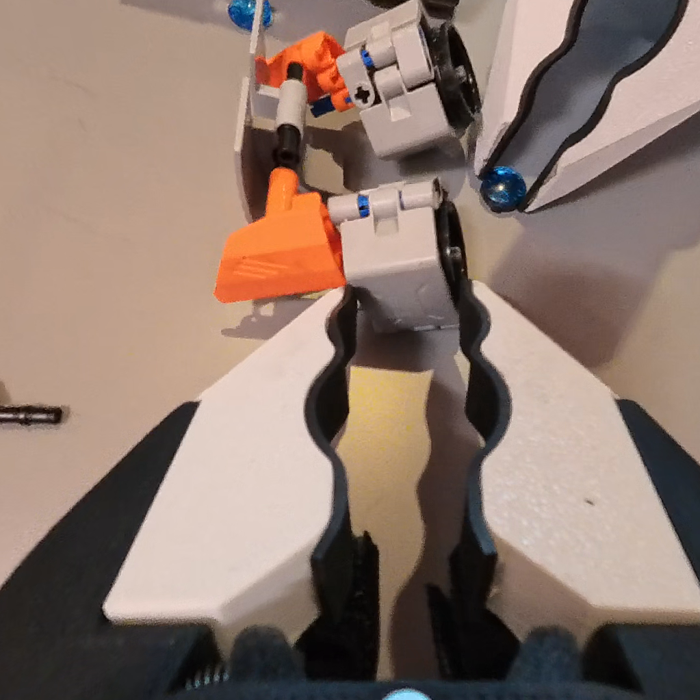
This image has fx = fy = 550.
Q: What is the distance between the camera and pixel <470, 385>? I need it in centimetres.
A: Relative to the camera, pixel <470, 385> sits at a depth of 10.5 centimeters.
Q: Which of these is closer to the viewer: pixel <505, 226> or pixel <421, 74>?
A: Looking at pixel <505, 226> and pixel <421, 74>, the camera sits closer to pixel <421, 74>.
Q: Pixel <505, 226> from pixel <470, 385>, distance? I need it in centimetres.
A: Measured in 3D, the distance from pixel <505, 226> to pixel <470, 385> is 10.5 centimeters.
